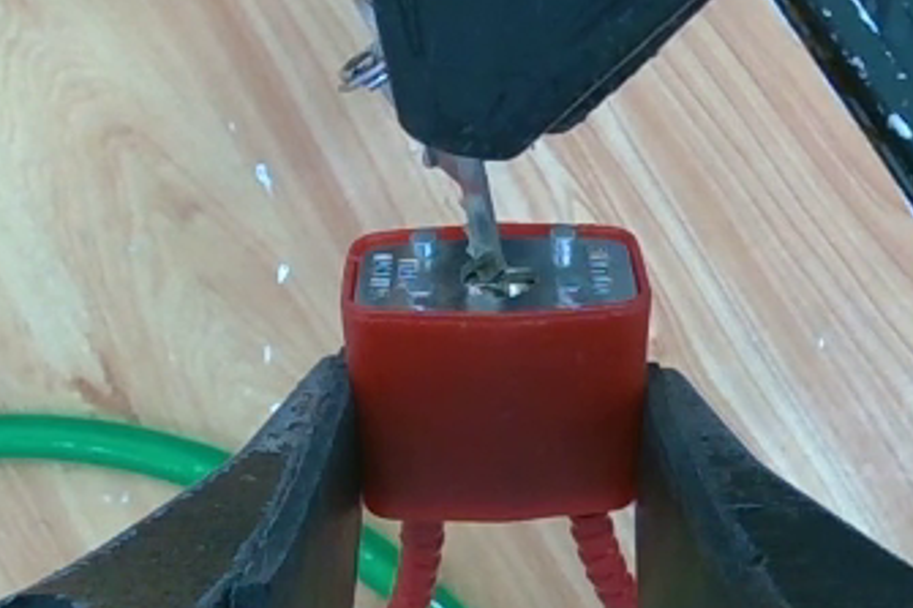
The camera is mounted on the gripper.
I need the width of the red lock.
3.2 centimetres
